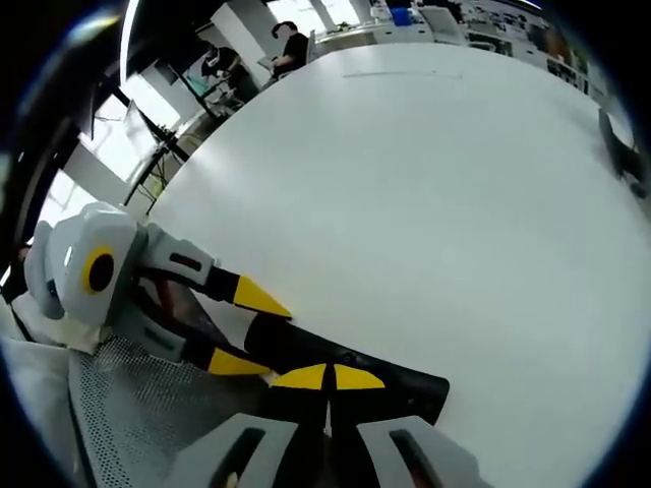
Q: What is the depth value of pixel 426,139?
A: 20.1 cm
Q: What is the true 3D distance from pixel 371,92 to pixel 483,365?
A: 43.7 cm
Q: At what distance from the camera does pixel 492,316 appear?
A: 11.2 cm
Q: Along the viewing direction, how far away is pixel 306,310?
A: 16.9 cm
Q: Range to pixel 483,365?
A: 10.1 cm
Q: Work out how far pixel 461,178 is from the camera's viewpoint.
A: 16.4 cm
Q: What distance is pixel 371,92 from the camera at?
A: 30.4 cm
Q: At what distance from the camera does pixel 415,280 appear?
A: 14.6 cm
